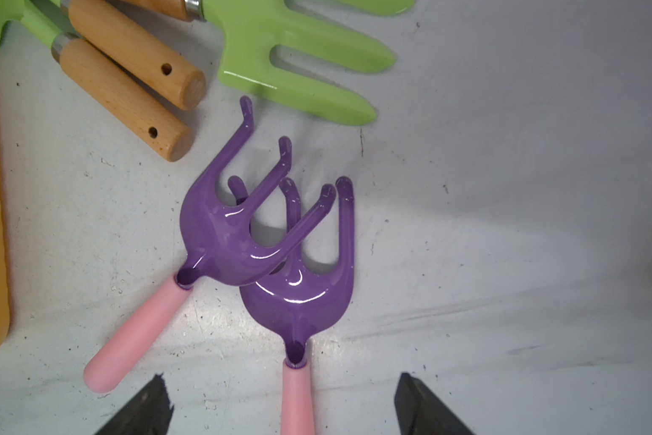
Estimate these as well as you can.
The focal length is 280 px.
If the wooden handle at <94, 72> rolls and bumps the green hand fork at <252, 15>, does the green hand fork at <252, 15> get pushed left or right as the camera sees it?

right

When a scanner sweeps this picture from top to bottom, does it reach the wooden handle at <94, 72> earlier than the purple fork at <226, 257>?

yes

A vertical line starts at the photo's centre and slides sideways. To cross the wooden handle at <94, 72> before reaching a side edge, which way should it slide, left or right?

left

